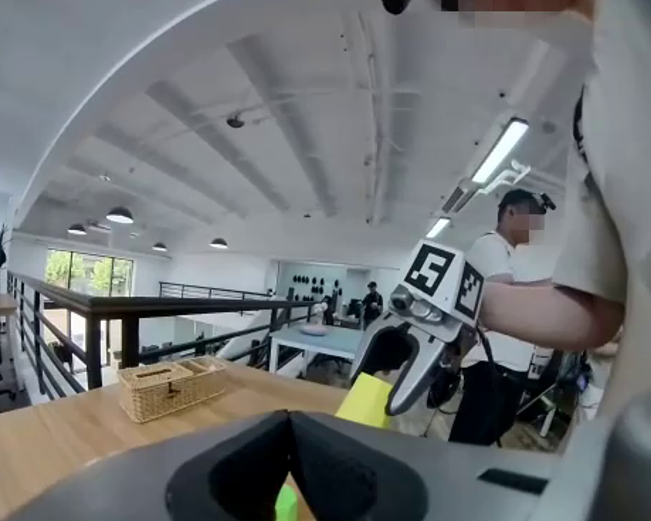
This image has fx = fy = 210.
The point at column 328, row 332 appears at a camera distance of 208 centimeters.
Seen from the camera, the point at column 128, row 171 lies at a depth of 337 centimeters.
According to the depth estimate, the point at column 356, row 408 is 21 centimeters from the camera.
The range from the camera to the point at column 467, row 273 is 22 centimeters.
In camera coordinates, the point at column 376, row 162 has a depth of 345 centimeters.
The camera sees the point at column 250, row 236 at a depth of 606 centimeters.
